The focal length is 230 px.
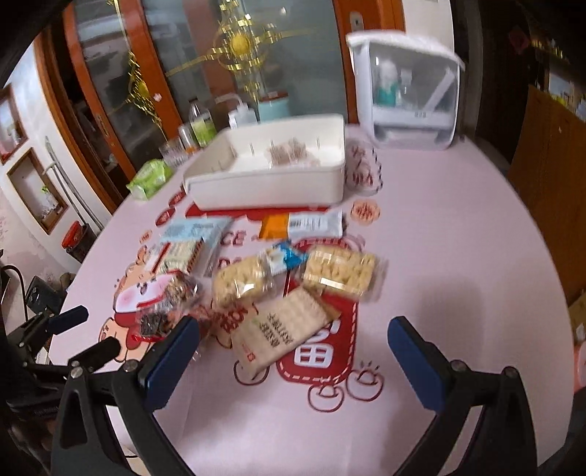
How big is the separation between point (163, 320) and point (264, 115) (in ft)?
1.85

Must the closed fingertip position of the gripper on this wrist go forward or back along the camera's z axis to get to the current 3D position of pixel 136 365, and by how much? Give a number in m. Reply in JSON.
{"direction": "back", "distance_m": 0.067}

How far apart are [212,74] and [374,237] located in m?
0.71

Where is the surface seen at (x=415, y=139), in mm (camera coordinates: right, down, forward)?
(306, -283, 450)

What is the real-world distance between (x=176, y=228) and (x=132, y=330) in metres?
0.20

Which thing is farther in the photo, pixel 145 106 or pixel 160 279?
pixel 145 106

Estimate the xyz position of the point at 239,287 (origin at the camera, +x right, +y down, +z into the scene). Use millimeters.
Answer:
(-68, 45, 275)

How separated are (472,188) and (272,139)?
19.43 inches

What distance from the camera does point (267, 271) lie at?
0.28m

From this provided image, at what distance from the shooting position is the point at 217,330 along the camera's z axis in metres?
0.27

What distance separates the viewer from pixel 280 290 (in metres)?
0.30

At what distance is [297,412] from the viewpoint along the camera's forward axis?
7.69 inches

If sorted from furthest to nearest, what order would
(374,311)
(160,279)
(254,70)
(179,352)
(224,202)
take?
(254,70) → (224,202) → (160,279) → (374,311) → (179,352)

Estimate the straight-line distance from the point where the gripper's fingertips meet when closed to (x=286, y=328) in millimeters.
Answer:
128

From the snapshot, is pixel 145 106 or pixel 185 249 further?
pixel 145 106

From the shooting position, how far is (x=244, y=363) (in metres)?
0.23

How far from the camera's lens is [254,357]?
9.07 inches

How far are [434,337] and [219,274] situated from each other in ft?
0.95

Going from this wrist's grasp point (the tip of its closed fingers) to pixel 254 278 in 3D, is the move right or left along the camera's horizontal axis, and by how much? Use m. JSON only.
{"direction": "left", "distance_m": 0.051}

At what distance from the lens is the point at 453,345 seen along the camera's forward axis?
0.20m

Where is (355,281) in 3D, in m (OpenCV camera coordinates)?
(0.073, 0.035, 0.255)

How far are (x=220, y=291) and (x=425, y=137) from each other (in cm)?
57.2

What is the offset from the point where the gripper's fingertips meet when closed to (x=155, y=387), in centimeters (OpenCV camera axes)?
(-5.2, 1.3, -7.0)

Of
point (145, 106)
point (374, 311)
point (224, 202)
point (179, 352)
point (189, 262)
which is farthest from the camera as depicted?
point (145, 106)

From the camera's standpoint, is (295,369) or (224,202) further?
(224,202)

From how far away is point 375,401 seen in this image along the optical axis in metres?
0.19

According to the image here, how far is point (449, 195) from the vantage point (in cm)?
35.2
